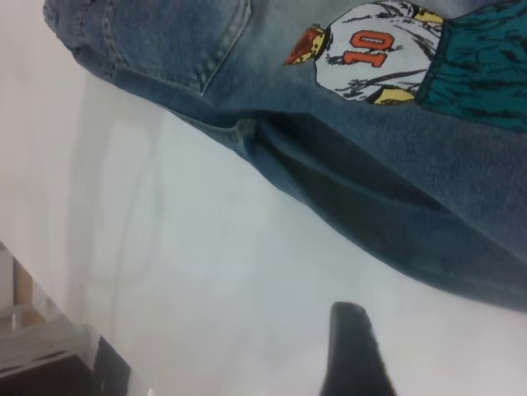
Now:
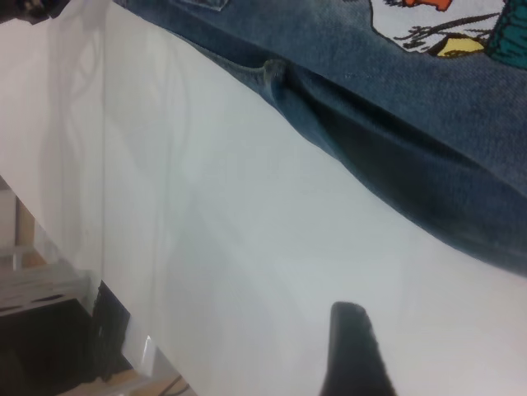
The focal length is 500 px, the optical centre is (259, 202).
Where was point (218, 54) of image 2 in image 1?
[196, 116]
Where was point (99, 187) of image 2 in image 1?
[93, 243]
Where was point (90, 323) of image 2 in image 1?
[92, 378]
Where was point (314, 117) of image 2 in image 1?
[282, 169]
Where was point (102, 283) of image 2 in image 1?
[101, 338]
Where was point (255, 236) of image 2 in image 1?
[241, 280]
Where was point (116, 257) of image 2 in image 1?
[112, 310]
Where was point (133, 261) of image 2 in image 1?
[129, 313]
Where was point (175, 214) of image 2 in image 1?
[166, 264]
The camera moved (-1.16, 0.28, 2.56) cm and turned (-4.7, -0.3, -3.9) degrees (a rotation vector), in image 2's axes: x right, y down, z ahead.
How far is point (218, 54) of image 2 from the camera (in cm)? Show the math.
In image 1: (196, 116)
Lens distortion: small
Without the rotation = (196, 116) rotated by (4.7, 0.3, 3.9) degrees = (205, 69)
Disparity in y = 69 − 54 = 15 px
Pixels from centre = 69 − 202 = -133 px
Depth = (focal length × move down − pixels from centre × move ahead) / disparity = (500 × 0.28 − (-133) × 2.56) / 15 = (140 − (-340.48)) / 15 = 480.48 / 15 = 32.0 cm
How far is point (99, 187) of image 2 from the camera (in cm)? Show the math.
In image 1: (93, 243)
Lens distortion: small
Without the rotation = (93, 243) rotated by (4.7, 0.3, 3.9) degrees = (95, 191)
Disparity in x = 95 − 99 = -4 px, too small to triangulate
Depth ≈ 51.9 cm
